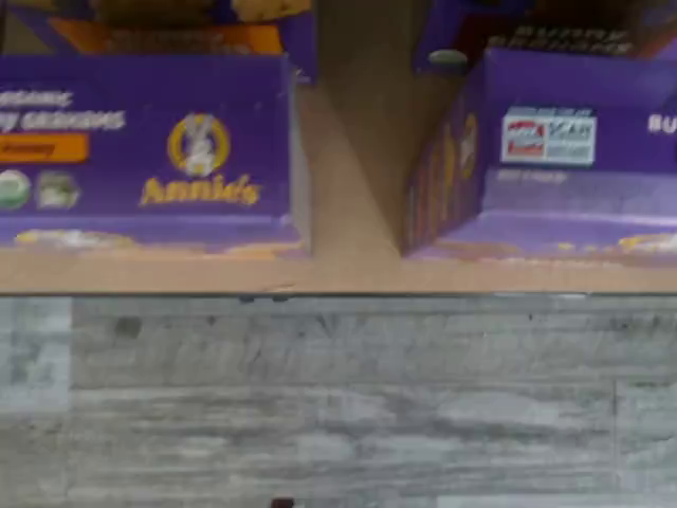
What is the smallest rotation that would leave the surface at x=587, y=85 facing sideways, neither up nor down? 83 deg.
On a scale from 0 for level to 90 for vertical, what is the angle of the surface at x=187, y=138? 1 deg.
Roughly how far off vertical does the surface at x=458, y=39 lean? 1 deg.
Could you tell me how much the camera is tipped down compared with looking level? 88 deg.
